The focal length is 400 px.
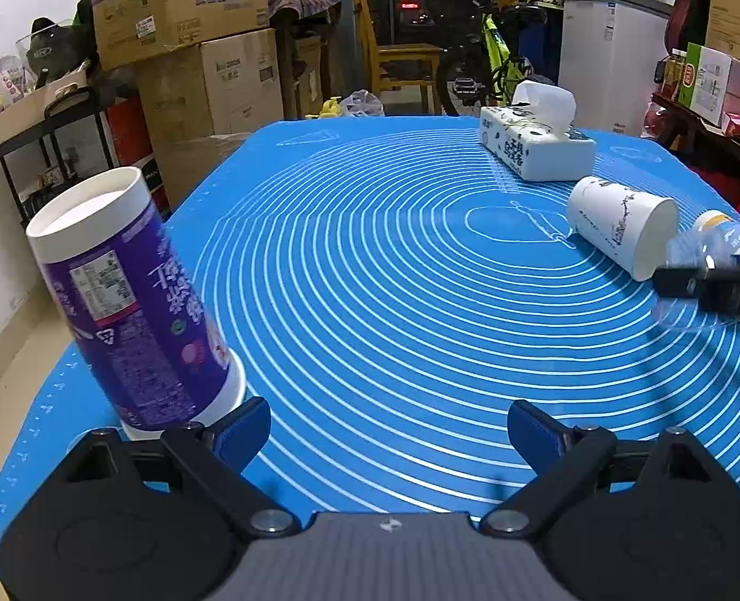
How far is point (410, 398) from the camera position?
200 millimetres

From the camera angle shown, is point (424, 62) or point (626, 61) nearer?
point (626, 61)

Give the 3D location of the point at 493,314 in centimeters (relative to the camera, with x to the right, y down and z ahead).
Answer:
(7.7, 0.8, 24.3)

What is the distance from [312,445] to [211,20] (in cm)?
102.3

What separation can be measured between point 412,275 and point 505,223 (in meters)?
0.11

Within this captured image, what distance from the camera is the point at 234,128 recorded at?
97.2cm

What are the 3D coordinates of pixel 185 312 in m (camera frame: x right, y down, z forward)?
(-0.080, 0.005, 0.162)

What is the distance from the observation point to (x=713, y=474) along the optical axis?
0.182 feet

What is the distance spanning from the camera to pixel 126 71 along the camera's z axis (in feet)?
2.77

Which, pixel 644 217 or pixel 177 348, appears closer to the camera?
pixel 177 348

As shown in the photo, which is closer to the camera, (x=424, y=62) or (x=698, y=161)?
(x=698, y=161)

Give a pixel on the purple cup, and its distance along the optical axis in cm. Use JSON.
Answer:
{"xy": [132, 300], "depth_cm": 13.6}

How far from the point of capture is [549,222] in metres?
0.33

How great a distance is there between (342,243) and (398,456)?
185 millimetres

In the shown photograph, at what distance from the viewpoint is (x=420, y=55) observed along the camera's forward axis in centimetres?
182.5

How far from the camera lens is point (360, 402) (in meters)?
0.20

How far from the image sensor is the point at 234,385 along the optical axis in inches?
7.83
